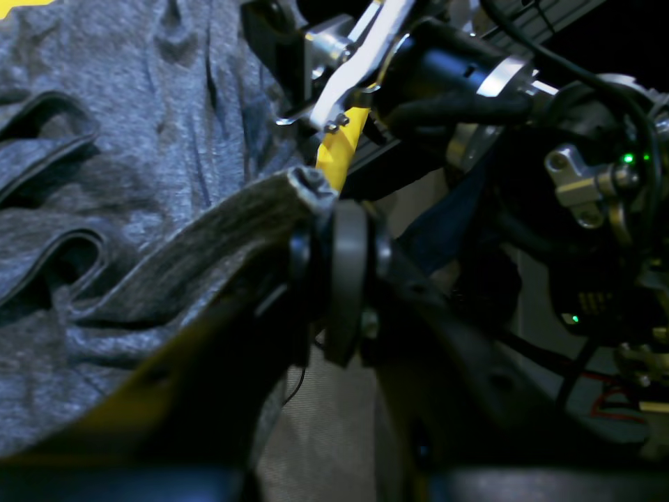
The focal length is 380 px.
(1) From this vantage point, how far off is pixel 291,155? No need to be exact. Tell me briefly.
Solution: It's 0.28 meters away.
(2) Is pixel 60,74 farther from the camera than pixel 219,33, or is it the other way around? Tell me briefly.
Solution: That would be pixel 219,33.
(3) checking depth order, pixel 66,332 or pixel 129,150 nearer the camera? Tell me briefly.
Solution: Pixel 66,332 is closest.
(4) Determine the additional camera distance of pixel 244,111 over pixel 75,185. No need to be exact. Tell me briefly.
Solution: Close to 0.08 meters.
